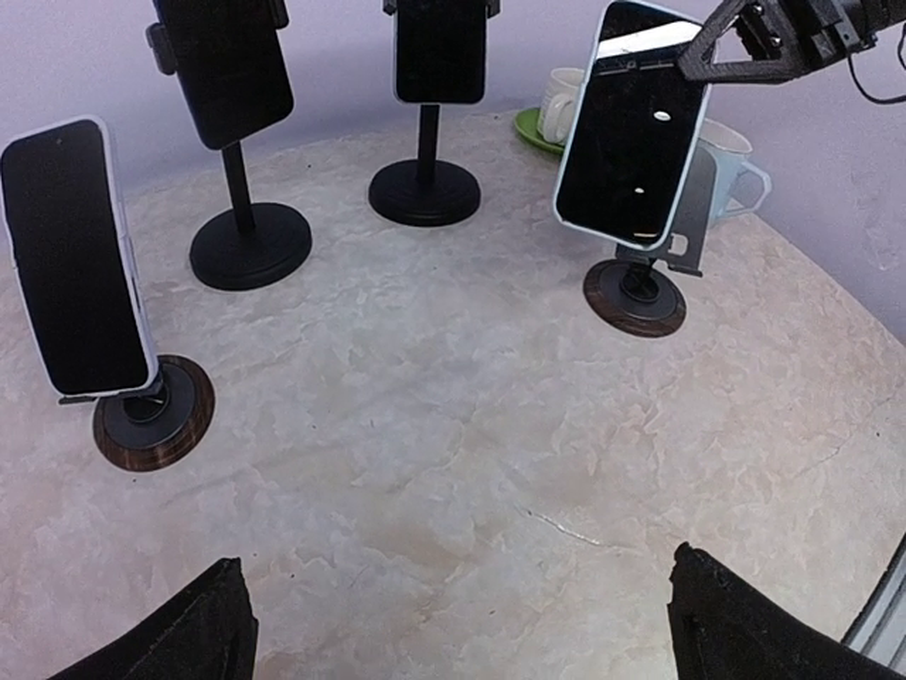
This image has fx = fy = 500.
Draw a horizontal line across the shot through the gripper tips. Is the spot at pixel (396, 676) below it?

yes

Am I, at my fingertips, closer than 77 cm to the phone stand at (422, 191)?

yes

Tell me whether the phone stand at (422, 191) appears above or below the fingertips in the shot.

above

